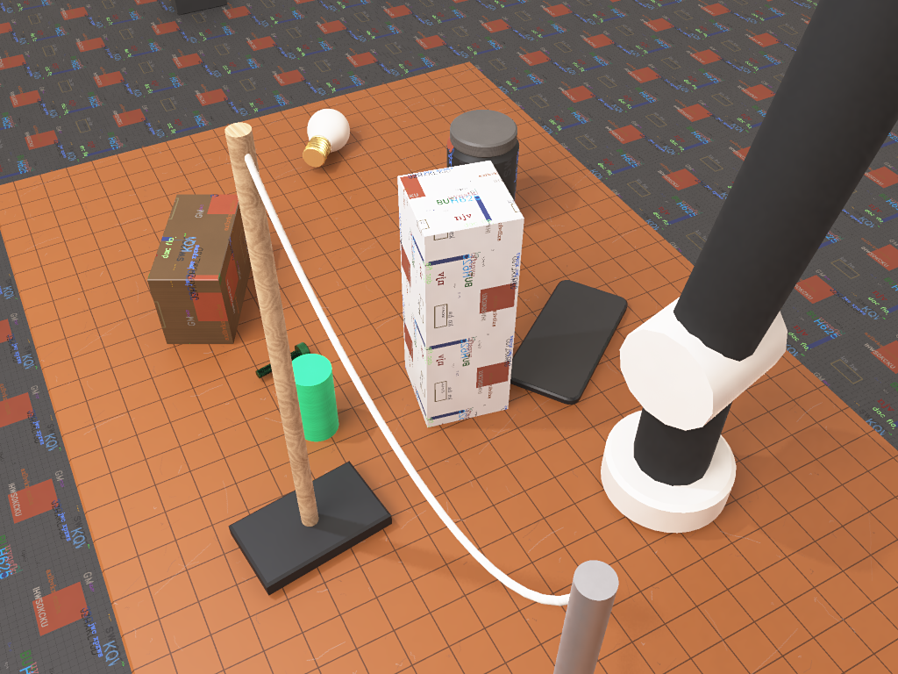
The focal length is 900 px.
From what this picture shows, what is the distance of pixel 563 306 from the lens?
843 mm

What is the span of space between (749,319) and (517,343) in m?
0.308

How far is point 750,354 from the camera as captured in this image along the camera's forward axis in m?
0.574

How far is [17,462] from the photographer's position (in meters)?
1.665

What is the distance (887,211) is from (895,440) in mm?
749

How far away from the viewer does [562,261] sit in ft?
2.954

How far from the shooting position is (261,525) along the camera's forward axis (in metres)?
0.666

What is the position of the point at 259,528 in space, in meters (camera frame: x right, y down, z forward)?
(-0.140, 0.142, 0.663)

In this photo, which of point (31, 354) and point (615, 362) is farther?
point (31, 354)

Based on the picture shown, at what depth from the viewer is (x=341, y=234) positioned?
36.53 inches

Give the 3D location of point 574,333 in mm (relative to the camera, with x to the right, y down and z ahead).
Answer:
(115, -3, 818)

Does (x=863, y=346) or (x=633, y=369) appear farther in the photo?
(x=863, y=346)

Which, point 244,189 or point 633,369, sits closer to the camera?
point 244,189

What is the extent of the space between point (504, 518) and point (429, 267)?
20.6cm

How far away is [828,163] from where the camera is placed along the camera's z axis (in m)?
0.441

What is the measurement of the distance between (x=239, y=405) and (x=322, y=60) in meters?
2.163

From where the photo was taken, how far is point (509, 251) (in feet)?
2.089

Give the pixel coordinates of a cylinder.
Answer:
[316,396]
